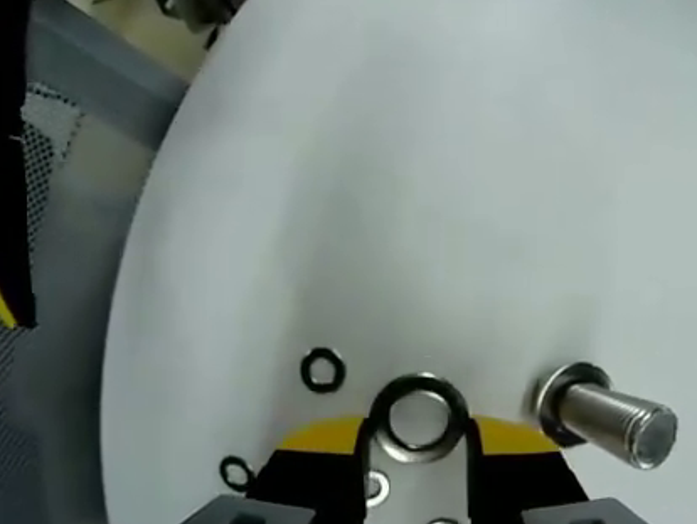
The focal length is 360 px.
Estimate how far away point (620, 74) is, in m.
0.160
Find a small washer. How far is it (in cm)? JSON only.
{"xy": [320, 356], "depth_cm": 13.8}
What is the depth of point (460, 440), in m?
0.131
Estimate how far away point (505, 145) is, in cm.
15.2
